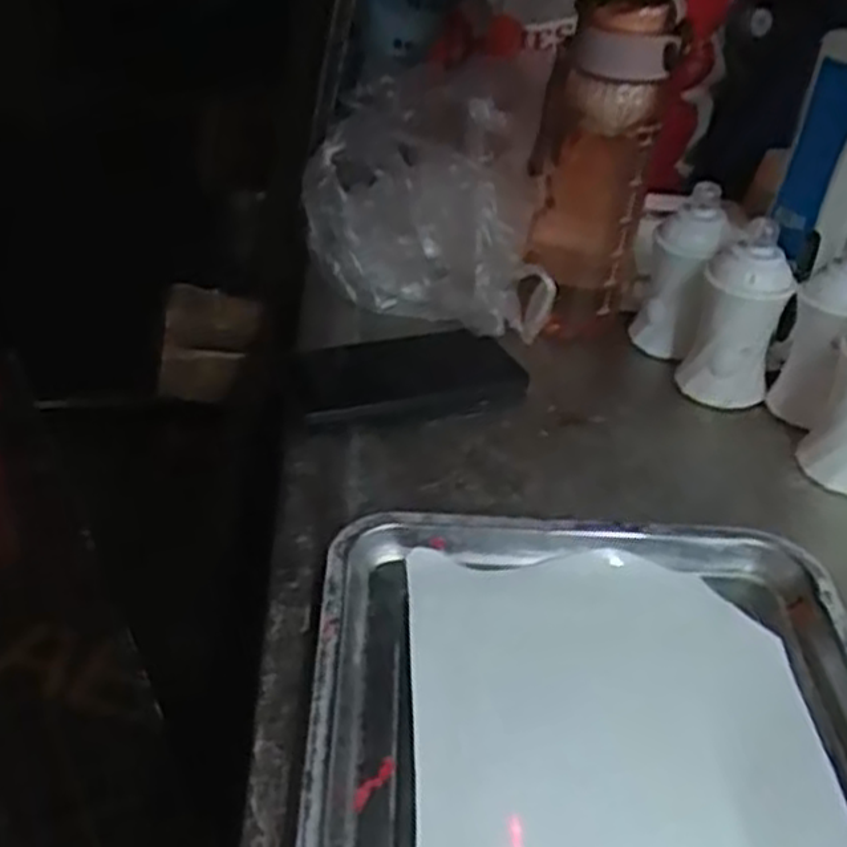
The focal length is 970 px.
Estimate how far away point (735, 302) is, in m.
0.612
